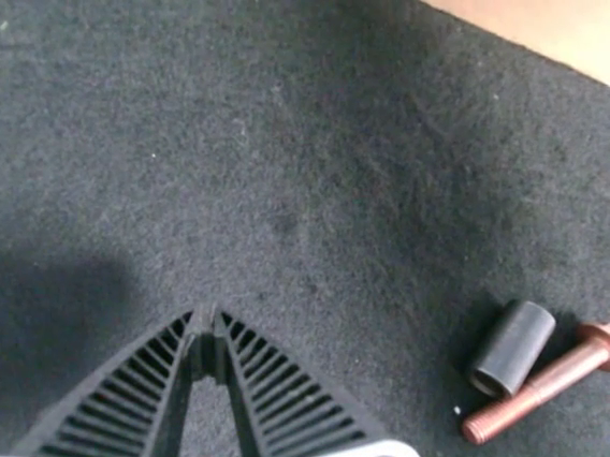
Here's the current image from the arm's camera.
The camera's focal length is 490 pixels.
1. I want to know how far the empty sleeve located at column 510, row 350 is from the camera. Give it in m. Roughly is fine.
about 0.16 m
2. The empty sleeve located at column 510, row 350: how long in m? Roughly is fine.
about 0.04 m
3. How far do you reckon the black table located at column 138, row 129 is from the bare bolt located at column 535, row 384 in m? Roughly is fine.
about 0.16 m
